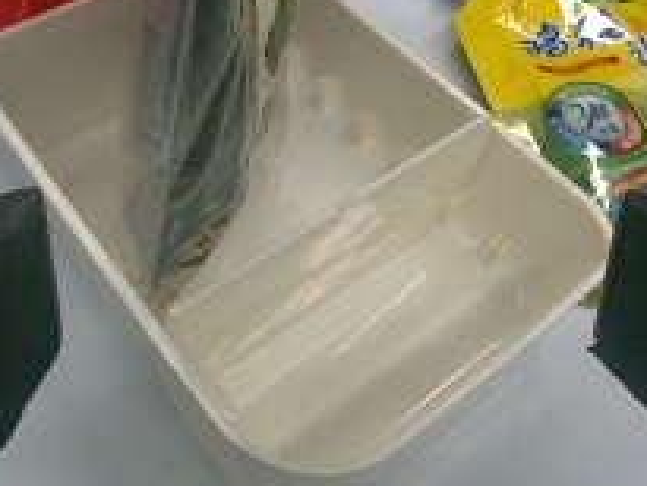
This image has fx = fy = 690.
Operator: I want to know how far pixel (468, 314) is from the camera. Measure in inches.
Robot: Approximately 9.8 inches
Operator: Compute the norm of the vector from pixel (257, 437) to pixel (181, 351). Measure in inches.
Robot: Approximately 1.6 inches
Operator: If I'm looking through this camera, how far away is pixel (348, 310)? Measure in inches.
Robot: Approximately 9.6 inches
